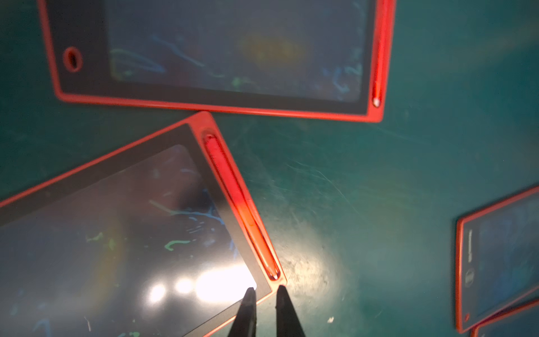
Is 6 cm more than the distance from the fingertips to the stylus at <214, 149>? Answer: no
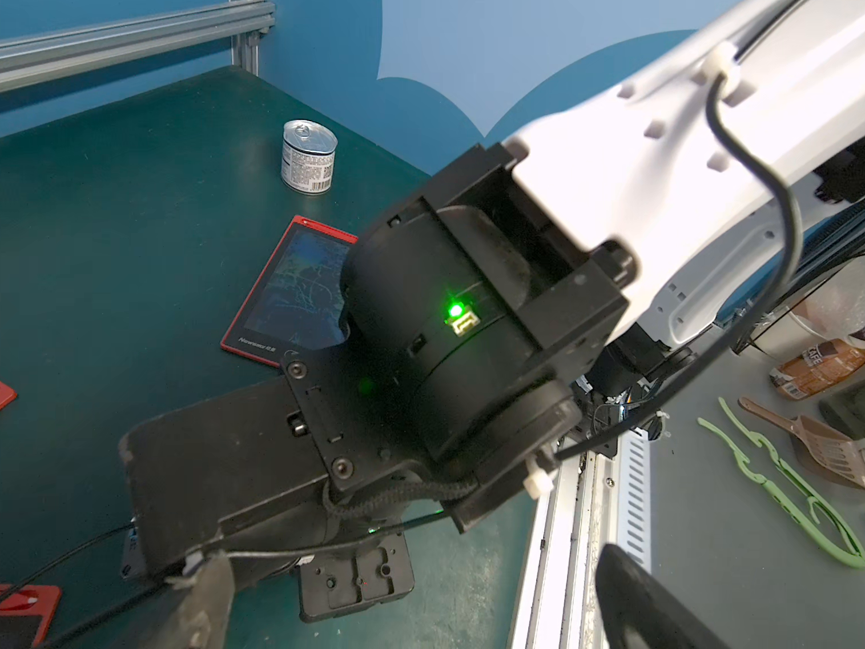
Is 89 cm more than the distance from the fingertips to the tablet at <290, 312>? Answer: yes
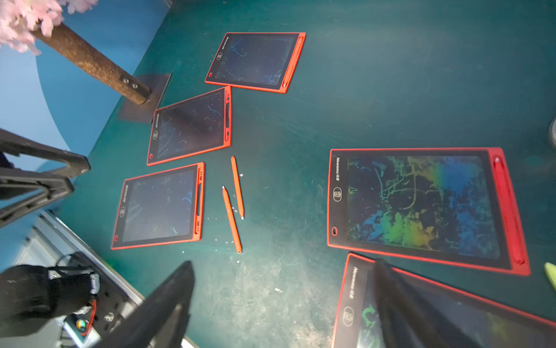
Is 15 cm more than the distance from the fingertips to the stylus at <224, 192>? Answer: no
